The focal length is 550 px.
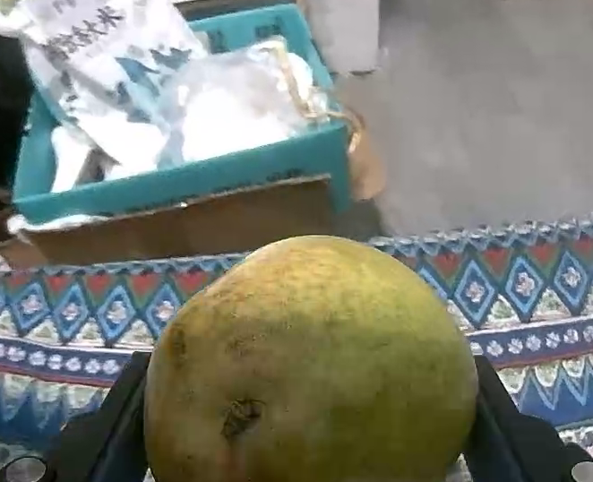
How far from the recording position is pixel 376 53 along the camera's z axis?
116.8cm

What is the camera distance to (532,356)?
1.116ft

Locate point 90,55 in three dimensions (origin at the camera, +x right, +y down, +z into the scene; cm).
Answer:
(-21.5, -19.1, 52.5)

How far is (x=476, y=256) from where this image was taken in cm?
37.3

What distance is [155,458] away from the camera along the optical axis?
0.273 ft

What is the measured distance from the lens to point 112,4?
0.580 meters

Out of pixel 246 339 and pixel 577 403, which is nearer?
pixel 246 339

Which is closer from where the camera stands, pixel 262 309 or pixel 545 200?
pixel 262 309

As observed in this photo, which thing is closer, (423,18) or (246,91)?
(246,91)

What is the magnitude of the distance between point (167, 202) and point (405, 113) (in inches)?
27.92

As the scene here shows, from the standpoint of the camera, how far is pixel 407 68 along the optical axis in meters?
1.226

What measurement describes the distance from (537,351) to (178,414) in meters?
0.322

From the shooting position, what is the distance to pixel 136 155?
56.4 cm

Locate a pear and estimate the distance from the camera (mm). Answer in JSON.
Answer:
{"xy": [312, 395], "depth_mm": 72}

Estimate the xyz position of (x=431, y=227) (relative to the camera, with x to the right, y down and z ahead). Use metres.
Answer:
(0.225, -0.023, 0.905)

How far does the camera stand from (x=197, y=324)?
8.2 cm

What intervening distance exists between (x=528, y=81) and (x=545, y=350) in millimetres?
1006

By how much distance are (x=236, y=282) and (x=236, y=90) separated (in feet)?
1.620
